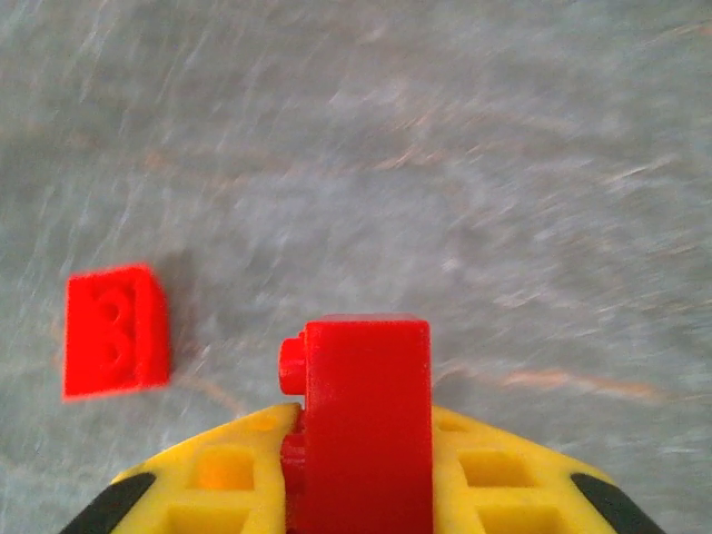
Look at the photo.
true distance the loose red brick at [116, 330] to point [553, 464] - 161mm.
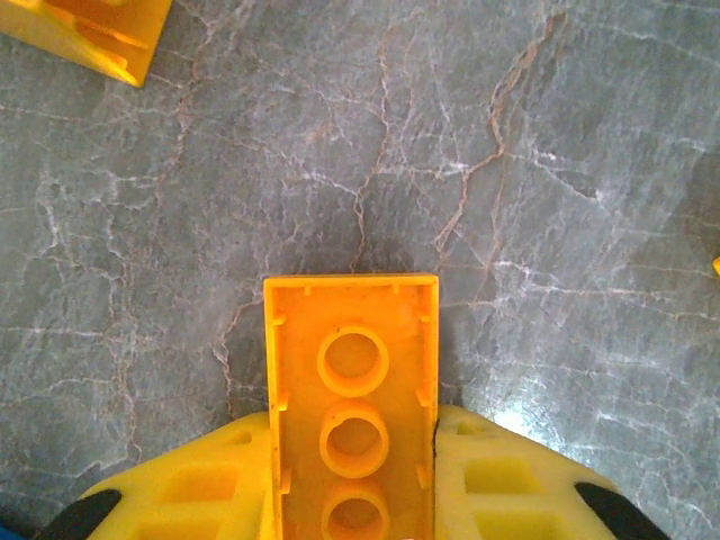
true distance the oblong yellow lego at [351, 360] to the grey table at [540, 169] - 56mm.
